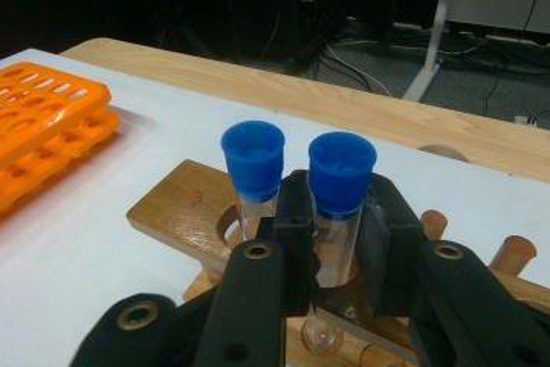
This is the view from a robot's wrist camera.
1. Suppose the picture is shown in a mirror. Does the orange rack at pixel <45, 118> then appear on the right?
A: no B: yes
B
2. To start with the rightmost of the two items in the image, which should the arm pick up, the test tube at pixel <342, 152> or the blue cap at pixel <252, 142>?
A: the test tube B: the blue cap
A
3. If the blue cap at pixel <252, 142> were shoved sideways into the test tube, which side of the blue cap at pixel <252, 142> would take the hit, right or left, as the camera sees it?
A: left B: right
B
